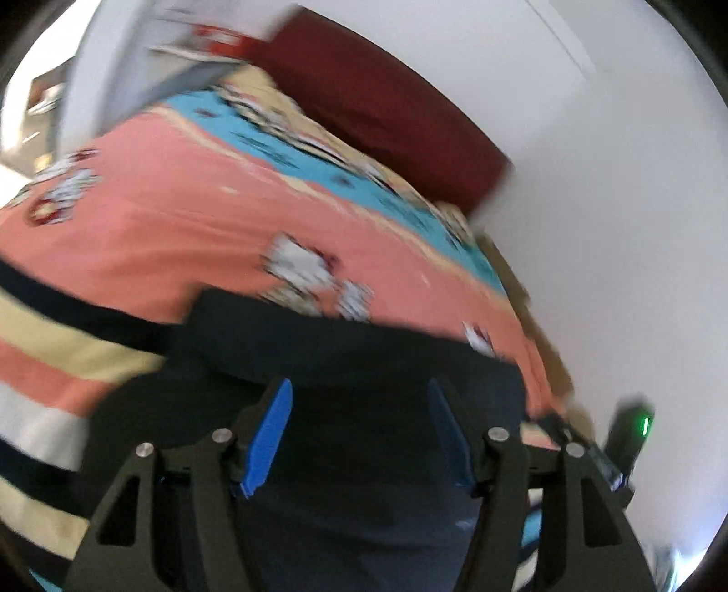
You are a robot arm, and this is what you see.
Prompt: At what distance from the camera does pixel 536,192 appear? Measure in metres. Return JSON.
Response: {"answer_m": 1.188}

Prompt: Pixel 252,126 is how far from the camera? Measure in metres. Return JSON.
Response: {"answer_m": 0.717}

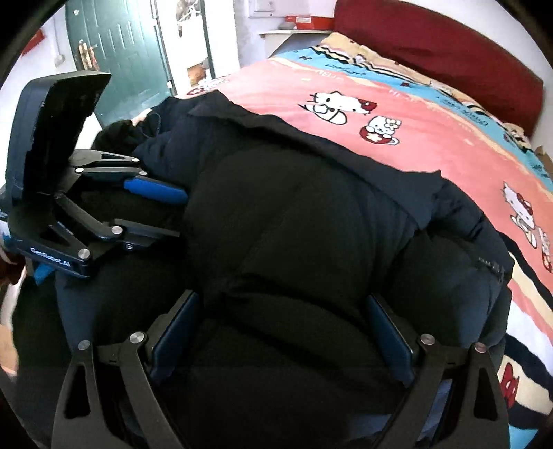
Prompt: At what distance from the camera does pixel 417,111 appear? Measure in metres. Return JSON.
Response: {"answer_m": 0.457}

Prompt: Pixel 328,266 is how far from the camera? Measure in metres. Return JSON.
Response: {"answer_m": 0.107}

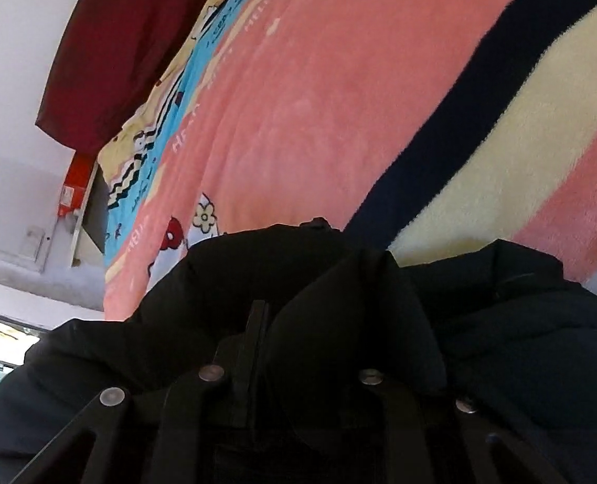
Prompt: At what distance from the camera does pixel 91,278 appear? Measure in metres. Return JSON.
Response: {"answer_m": 1.178}

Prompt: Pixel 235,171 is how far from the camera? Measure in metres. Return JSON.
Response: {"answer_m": 0.346}

